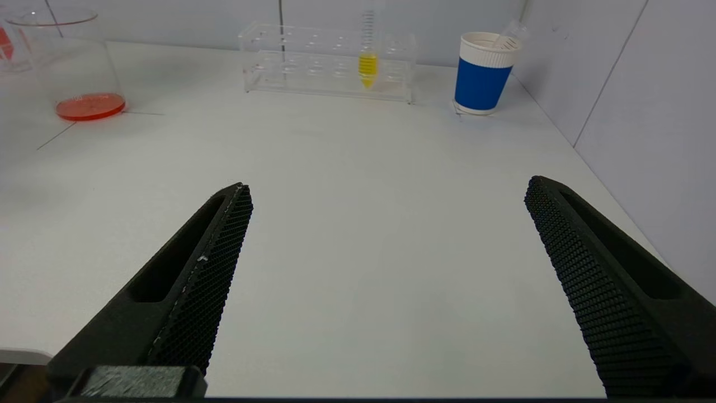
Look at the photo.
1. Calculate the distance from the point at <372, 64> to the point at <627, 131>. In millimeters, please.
approx. 306 mm
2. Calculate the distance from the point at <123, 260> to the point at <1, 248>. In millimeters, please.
approx. 91 mm
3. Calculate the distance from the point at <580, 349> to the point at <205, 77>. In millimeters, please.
approx. 562 mm
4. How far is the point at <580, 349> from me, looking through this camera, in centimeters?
approx. 23.3 cm
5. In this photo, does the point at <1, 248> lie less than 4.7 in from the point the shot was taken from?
nope
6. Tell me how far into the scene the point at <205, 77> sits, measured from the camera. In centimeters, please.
approx. 54.1 cm
